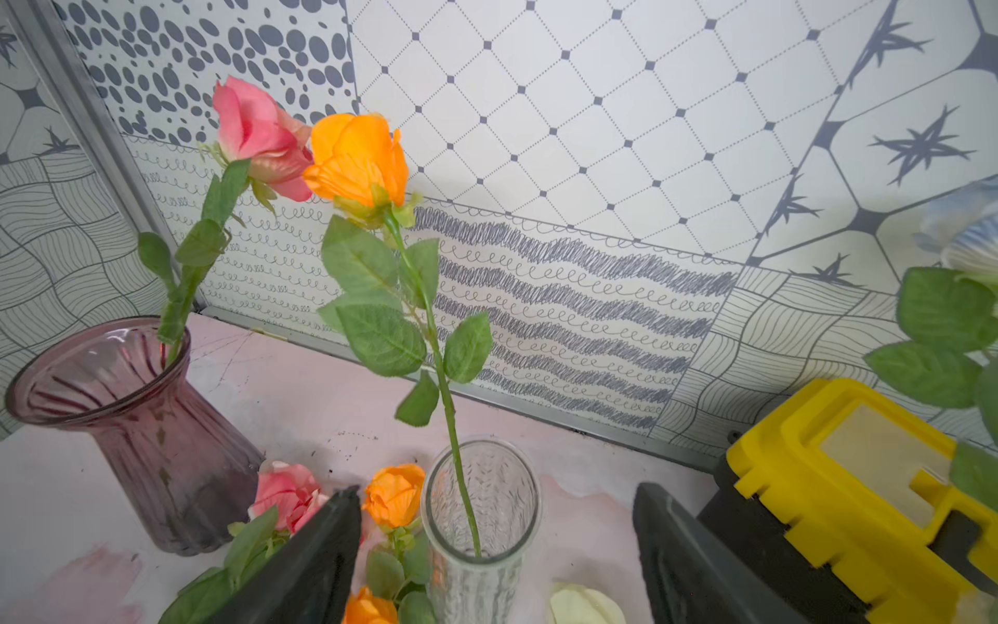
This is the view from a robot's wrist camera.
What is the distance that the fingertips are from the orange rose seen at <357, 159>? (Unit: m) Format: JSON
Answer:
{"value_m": 0.19}
